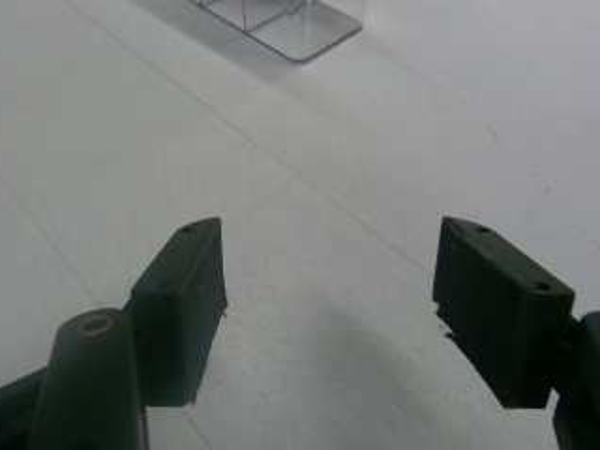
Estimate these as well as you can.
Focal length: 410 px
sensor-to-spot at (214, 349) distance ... 13.6 cm
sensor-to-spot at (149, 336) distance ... 6.9 cm
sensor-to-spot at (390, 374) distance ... 13.3 cm
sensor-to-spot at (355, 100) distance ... 20.7 cm
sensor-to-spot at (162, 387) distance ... 7.2 cm
